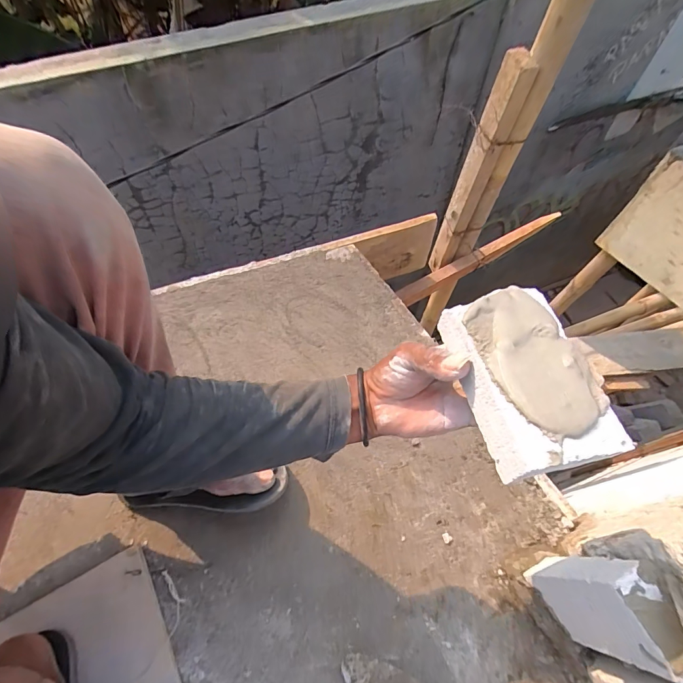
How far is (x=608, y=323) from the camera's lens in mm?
1766

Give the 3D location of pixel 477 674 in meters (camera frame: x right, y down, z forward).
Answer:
(0.165, 0.404, 0.467)

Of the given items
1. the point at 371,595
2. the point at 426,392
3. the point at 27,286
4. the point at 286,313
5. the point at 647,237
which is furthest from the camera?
the point at 647,237

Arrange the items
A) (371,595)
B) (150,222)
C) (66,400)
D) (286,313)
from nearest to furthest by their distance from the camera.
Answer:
(66,400) < (371,595) < (286,313) < (150,222)

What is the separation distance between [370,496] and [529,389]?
38.2 centimetres

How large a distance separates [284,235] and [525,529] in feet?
7.127

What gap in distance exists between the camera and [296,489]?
566mm

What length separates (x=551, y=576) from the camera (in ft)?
1.400

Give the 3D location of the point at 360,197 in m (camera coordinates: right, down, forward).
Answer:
(0.118, -0.910, 2.425)

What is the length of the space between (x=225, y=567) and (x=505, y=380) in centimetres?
47.8

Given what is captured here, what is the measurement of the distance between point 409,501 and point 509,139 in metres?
0.678

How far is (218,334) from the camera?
2.309 ft

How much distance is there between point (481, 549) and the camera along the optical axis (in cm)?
52.6

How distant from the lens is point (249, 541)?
539mm

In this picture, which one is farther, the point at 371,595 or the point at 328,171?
the point at 328,171

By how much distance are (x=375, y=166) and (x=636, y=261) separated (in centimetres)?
151.8

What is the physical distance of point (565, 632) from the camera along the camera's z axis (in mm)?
448

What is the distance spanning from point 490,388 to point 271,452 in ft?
0.617

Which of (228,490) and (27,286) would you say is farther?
(228,490)

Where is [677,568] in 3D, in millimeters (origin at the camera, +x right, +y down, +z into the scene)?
(270, 182, 309)

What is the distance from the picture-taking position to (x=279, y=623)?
1.616ft

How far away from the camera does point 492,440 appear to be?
258mm

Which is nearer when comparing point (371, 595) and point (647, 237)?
point (371, 595)
